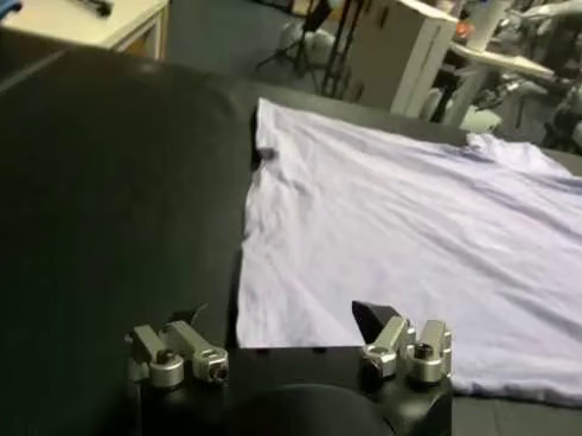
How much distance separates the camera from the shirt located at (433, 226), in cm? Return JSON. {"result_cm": 38.1}
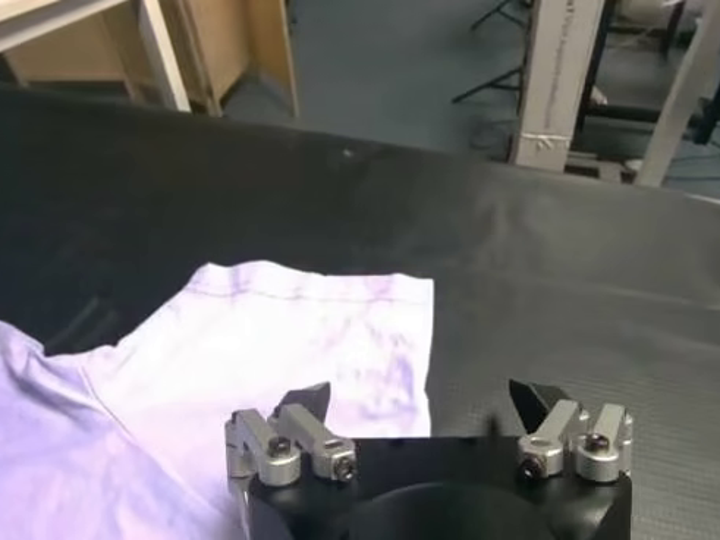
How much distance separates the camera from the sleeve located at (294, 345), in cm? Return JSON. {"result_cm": 26.7}
